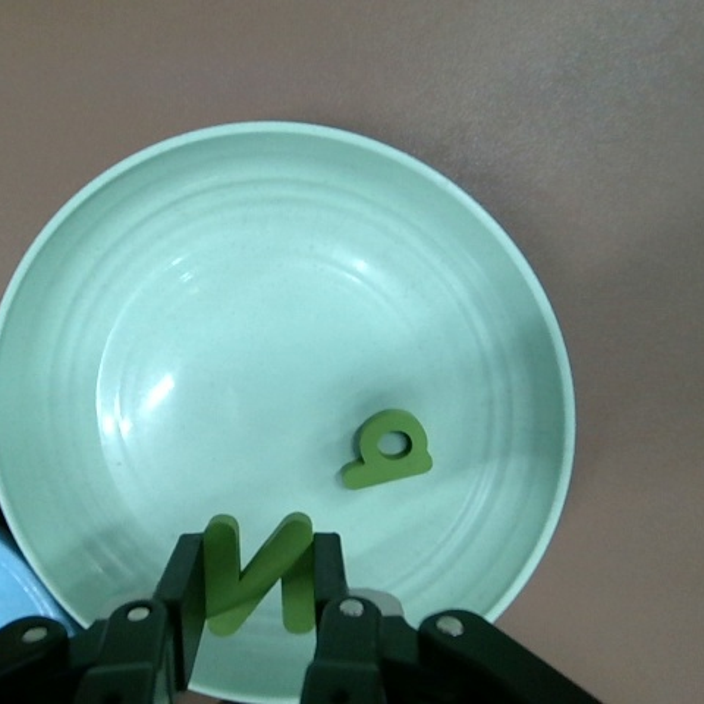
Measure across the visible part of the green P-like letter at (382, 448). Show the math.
Real size ~ 2.3 cm
Edge pixels: (374, 416), (390, 480)
Size in the image = sqrt((390 - 374)**2 + (480 - 416)**2) = 66 px
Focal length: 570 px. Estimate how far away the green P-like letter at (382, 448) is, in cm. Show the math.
Depth = focal length * real size / size in the image = 570 * 2.3 / 66 = 19.9 cm
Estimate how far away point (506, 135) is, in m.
0.194
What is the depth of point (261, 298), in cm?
20.5
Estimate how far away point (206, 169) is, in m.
0.188
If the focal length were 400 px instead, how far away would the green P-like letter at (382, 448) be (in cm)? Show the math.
Depth = focal length * real size / size in the image = 400 * 2.3 / 66 = 13.9 cm
